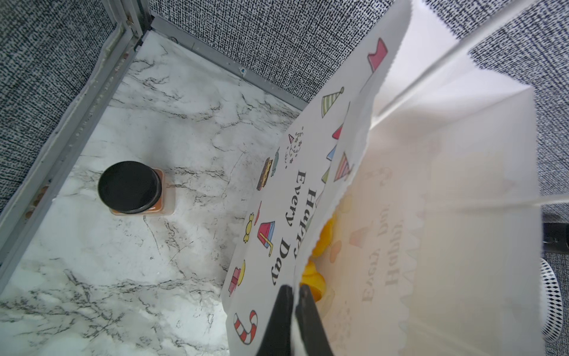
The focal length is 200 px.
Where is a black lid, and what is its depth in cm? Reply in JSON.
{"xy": [129, 182], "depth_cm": 17.1}
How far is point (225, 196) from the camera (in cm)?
29.9
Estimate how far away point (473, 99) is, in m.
0.112
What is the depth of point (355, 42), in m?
0.298
